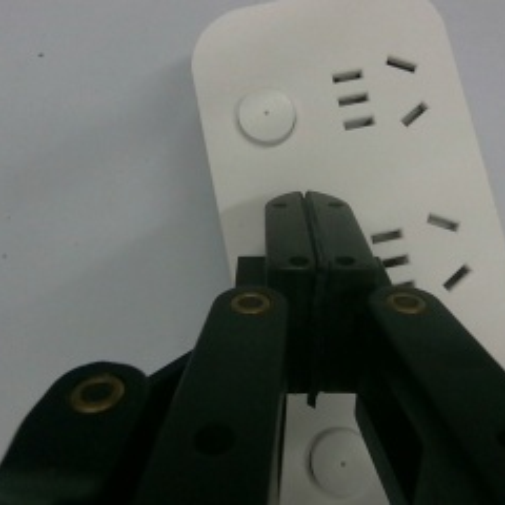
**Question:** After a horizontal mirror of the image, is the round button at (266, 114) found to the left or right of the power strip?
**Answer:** Right.

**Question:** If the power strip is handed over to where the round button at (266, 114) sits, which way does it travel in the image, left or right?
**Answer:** Left.

